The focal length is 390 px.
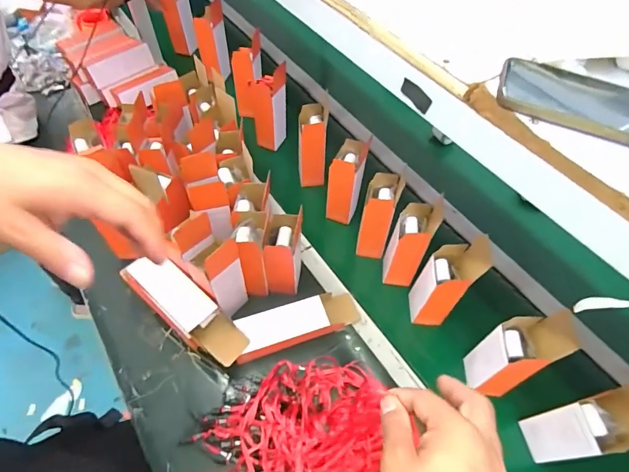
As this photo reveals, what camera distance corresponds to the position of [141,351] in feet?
2.436

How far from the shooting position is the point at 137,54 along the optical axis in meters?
1.076

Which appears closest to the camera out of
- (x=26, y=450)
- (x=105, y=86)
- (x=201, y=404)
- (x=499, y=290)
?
(x=26, y=450)

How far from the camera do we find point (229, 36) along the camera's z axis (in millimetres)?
1384

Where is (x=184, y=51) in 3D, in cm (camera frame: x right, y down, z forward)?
(-41.2, -58.7, 122.8)

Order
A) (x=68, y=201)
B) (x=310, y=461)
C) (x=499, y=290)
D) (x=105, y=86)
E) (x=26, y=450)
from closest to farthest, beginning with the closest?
(x=68, y=201) → (x=26, y=450) → (x=310, y=461) → (x=499, y=290) → (x=105, y=86)

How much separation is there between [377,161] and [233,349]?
57.8 centimetres

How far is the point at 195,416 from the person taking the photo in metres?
0.675

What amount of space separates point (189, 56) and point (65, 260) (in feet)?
3.785

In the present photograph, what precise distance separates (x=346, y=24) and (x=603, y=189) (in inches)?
12.31

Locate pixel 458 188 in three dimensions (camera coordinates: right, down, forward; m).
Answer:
(0.397, -0.131, 1.076)

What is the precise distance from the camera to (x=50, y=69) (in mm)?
1124

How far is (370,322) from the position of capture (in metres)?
0.785

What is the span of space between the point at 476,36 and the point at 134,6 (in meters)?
1.027

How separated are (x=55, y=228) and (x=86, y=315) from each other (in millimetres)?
1403

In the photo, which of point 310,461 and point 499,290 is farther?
point 499,290

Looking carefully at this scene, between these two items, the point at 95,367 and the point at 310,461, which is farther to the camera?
the point at 95,367

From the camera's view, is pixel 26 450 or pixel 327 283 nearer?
pixel 26 450

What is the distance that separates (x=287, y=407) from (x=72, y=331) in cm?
119.9

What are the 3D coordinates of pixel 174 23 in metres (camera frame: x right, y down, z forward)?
(-0.420, -0.636, 1.150)

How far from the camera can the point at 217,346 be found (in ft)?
2.246

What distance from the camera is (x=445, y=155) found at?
1.068 meters

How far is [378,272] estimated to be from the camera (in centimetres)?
96.2
